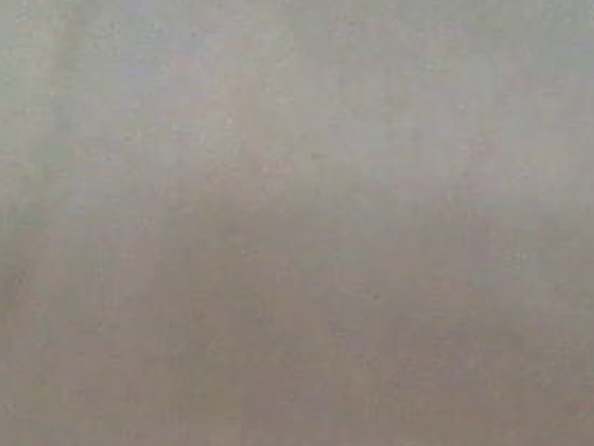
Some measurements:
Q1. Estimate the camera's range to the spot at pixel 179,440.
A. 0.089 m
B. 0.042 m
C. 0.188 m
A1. C. 0.188 m

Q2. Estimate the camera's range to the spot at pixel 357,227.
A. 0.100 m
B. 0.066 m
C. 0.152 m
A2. C. 0.152 m

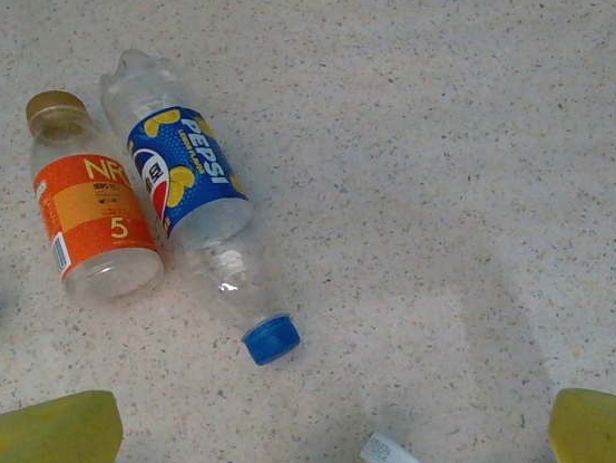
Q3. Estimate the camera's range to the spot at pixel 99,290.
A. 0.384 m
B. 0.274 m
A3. B. 0.274 m

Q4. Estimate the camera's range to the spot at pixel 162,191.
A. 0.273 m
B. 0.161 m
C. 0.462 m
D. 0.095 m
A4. A. 0.273 m

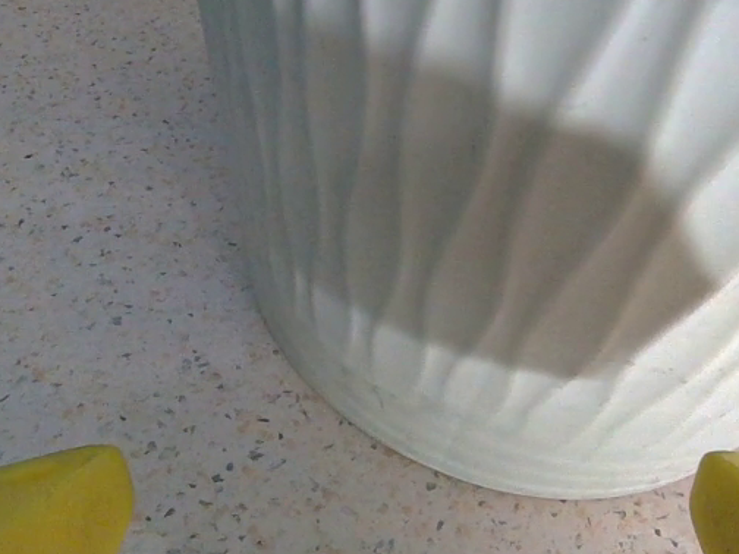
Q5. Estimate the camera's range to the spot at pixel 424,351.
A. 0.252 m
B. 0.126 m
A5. B. 0.126 m

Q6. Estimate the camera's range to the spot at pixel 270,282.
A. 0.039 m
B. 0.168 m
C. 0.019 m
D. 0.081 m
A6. B. 0.168 m

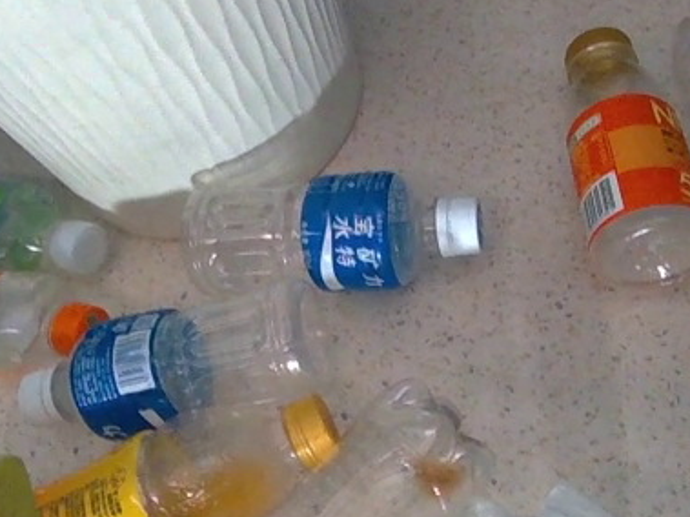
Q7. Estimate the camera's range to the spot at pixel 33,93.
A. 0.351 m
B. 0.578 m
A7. A. 0.351 m

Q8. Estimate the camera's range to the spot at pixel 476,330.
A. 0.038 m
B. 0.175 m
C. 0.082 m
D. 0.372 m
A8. D. 0.372 m

